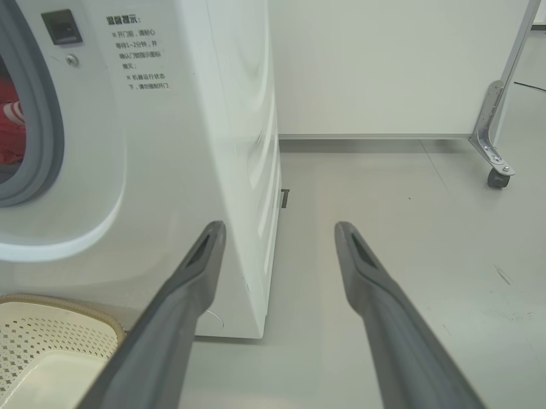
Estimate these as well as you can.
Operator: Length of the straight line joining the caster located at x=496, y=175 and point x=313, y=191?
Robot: 47.3 cm
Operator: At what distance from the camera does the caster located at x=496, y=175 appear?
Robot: 72.1 cm
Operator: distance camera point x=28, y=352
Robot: 42.6 cm
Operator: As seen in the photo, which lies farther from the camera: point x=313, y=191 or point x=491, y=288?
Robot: Point x=313, y=191
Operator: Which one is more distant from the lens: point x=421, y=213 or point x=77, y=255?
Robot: Point x=421, y=213
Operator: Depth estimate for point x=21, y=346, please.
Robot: 41.8 cm
